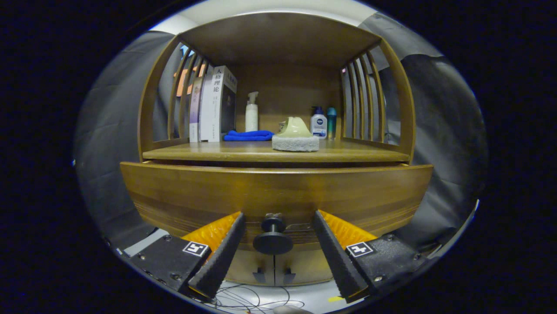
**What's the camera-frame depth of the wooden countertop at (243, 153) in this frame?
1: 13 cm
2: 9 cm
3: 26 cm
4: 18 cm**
4: 18 cm

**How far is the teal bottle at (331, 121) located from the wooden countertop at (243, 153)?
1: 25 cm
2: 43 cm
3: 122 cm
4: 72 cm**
2: 43 cm

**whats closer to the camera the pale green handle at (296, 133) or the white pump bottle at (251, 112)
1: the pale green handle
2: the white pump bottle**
1: the pale green handle

